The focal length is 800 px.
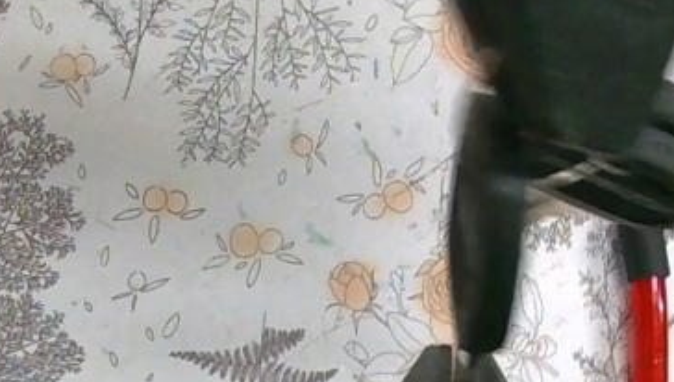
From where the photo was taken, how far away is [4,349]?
1.004 ft

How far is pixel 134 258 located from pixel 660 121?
0.835ft

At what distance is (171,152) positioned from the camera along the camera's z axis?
31.9 cm

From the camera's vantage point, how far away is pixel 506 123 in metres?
0.080

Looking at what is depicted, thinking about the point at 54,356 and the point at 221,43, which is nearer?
the point at 54,356

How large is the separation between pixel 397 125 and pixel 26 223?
14.2 cm

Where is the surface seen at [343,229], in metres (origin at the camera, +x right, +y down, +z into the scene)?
(0.004, 0.015, 0.312)

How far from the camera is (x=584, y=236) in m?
0.309

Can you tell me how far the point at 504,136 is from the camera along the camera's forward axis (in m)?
0.082

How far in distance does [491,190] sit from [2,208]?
268 millimetres

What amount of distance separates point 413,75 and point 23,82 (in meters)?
0.147

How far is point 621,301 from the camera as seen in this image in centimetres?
30.4

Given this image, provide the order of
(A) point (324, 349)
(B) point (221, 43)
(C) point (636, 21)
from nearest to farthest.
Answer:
(C) point (636, 21), (A) point (324, 349), (B) point (221, 43)

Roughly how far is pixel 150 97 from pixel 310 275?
0.091m

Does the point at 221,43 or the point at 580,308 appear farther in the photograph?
the point at 221,43

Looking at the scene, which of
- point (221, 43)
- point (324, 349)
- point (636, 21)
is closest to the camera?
point (636, 21)

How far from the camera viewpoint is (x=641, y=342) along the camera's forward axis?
0.291m

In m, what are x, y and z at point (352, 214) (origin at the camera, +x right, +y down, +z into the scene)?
(0.007, 0.009, 0.313)

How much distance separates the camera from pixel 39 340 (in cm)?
30.7

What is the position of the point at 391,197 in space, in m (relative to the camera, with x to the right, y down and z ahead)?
(0.022, 0.003, 0.314)

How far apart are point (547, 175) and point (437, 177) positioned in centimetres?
23.2

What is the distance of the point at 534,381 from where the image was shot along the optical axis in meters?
0.299

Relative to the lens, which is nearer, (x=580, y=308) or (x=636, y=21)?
(x=636, y=21)
